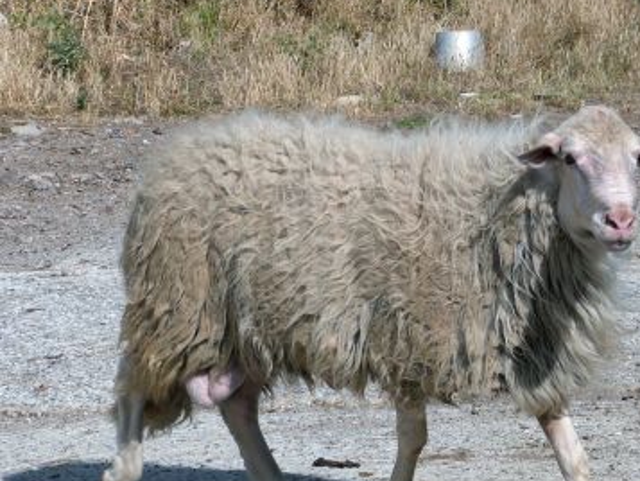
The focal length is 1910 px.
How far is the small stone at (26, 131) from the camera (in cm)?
1569.5
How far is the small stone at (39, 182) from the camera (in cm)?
1450.8
